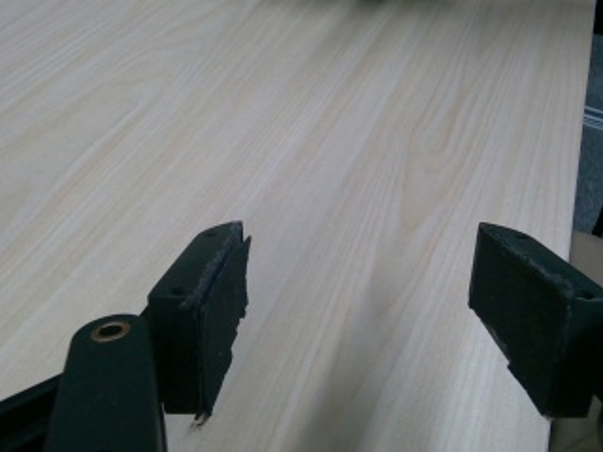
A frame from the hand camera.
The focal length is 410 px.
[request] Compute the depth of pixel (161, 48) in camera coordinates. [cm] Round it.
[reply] 26cm
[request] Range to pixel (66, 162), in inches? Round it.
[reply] 8in
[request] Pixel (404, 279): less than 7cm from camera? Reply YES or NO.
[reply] NO
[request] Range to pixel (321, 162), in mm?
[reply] 205mm
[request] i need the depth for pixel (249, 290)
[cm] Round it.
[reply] 17cm
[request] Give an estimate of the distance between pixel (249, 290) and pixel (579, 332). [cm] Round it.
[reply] 12cm
